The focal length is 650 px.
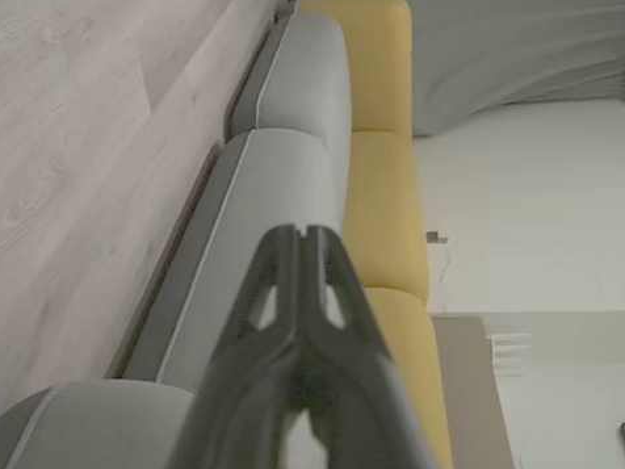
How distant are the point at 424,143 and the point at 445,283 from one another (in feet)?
4.11

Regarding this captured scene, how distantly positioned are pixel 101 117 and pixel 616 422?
7.267 feet

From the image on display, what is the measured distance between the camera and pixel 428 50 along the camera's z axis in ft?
12.17

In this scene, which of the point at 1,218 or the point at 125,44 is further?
the point at 125,44

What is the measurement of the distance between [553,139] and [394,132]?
3.659 feet

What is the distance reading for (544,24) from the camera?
11.985 ft

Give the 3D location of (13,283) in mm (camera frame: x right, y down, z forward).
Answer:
(-416, 66, 899)

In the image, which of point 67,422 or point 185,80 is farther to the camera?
point 185,80

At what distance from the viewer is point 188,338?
3.928 feet

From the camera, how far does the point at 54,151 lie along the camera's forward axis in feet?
3.29

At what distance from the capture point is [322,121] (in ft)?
6.65

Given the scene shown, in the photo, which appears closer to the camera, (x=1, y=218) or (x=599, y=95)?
(x=1, y=218)

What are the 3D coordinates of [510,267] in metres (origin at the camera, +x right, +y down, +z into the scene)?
(0.843, 0.136, 2.777)

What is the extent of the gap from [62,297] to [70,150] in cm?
24.0

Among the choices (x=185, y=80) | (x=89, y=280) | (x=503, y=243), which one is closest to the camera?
(x=89, y=280)

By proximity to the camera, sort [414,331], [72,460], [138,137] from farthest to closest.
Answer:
1. [414,331]
2. [138,137]
3. [72,460]

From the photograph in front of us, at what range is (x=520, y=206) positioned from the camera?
314.3 cm

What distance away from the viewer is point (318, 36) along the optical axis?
102.80 inches

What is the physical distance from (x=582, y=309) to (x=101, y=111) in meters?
2.07

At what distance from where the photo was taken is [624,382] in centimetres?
262.1

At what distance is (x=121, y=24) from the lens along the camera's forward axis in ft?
4.09

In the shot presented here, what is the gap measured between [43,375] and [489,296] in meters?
1.99

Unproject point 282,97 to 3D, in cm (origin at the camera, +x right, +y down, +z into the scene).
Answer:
(-10.1, -45.1, 207.3)
